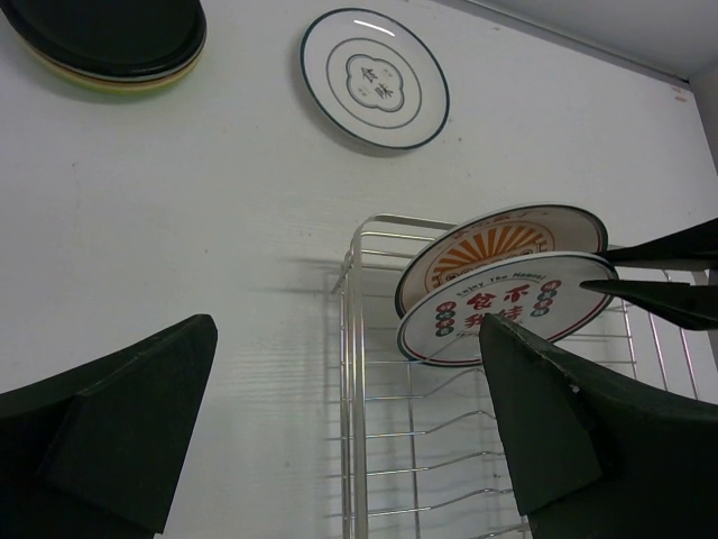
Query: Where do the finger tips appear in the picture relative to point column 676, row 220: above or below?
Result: below
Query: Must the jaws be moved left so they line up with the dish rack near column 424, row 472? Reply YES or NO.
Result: NO
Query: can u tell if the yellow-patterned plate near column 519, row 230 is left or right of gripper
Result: right
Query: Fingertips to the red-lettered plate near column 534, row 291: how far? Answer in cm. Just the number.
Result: 24.5
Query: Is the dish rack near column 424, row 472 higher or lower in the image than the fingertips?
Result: lower
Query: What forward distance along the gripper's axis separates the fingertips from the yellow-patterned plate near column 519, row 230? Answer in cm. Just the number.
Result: 14.7
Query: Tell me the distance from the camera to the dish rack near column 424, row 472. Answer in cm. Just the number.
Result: 38.4
